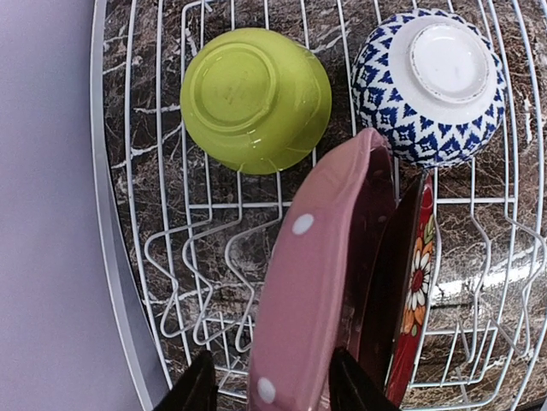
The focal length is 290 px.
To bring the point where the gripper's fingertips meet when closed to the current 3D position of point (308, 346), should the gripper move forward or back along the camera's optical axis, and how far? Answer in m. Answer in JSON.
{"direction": "back", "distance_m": 0.031}

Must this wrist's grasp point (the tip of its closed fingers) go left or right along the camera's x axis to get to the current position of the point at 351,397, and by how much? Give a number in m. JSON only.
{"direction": "right", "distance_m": 0.021}

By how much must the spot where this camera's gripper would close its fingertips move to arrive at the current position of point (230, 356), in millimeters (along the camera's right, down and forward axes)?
(-42, 110, 198)

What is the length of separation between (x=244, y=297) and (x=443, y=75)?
0.802 feet

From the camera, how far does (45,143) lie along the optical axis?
10.43 inches

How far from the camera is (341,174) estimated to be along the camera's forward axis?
0.285 ft

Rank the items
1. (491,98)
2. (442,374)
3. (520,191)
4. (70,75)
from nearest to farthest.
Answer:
(491,98) < (520,191) < (442,374) < (70,75)

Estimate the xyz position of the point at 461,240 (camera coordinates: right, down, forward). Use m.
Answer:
(0.163, 0.028, 0.207)

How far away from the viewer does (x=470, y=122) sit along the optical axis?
13.4 cm

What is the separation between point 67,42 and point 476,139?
0.46 m

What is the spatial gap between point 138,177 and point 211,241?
107 millimetres

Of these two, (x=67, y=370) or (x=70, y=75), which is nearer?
(x=67, y=370)

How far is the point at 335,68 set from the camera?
219 millimetres

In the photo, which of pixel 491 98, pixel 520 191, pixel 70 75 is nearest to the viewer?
pixel 491 98

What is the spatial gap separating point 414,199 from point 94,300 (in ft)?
1.16

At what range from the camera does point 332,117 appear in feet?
0.74

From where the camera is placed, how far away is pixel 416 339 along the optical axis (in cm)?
19.7

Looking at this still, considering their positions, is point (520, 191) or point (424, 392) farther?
point (424, 392)

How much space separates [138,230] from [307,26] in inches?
10.48

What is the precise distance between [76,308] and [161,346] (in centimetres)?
11.4

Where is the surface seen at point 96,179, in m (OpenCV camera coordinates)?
(-0.215, -0.034, 0.328)

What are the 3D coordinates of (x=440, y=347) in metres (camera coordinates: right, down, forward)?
(0.165, 0.133, 0.222)

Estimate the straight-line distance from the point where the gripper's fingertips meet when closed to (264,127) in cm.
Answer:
12.8

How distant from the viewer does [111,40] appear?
0.927 ft

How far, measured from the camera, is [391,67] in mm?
145

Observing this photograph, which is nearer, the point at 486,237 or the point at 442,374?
the point at 486,237

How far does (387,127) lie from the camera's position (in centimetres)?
16.4
